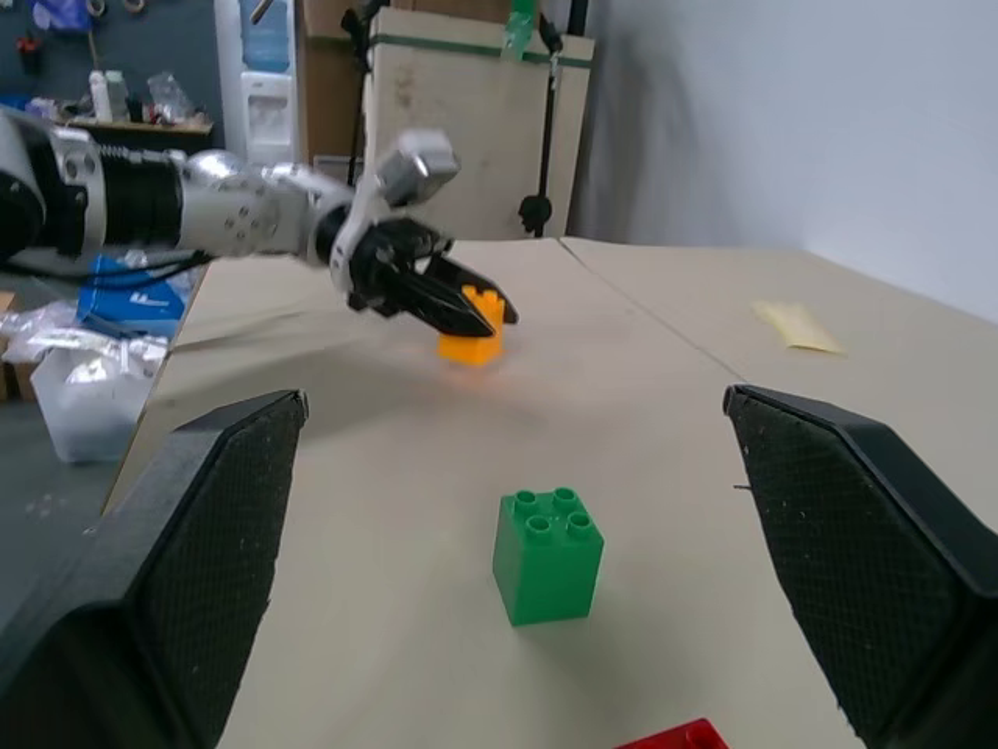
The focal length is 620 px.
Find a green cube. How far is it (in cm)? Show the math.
Location: (549, 556)
Opposite edges: (543, 491), (553, 619)
Size in the image = √((553 − 543)² + (619 − 491)²) = 128 px
Physical size ≈ 4.8 cm
Depth = focal length × physical size ÷ size in the image = 620 × 4.8 ÷ 128 = 23.2 cm
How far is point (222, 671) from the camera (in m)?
0.070
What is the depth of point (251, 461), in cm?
8.0
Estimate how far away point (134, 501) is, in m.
0.065
